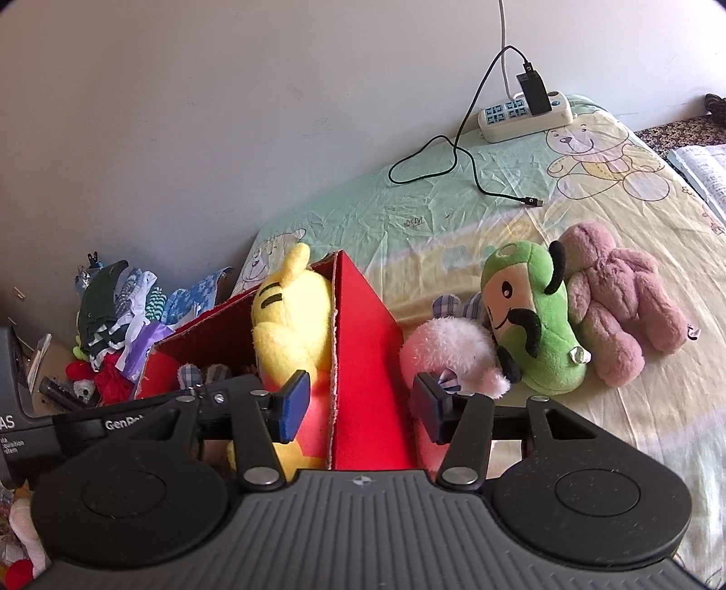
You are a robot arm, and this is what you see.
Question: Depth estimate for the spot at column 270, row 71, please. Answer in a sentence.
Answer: The depth of the spot at column 270, row 71 is 50.1 cm.

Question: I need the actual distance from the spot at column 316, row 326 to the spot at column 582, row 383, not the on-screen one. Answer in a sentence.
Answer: The estimated distance from the spot at column 582, row 383 to the spot at column 316, row 326 is 21.5 cm.

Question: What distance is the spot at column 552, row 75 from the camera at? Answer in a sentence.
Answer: The spot at column 552, row 75 has a depth from the camera of 45.9 cm.

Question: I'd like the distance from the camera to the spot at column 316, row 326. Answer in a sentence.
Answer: The camera is separated from the spot at column 316, row 326 by 22.1 cm.

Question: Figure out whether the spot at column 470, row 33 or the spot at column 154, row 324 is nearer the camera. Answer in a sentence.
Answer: Of the spot at column 154, row 324 and the spot at column 470, row 33, the one in front from the camera's view is the spot at column 470, row 33.

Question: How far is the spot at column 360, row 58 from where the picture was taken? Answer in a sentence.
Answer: The camera's distance to the spot at column 360, row 58 comes out to 48.3 cm.

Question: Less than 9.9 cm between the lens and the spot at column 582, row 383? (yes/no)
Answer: no

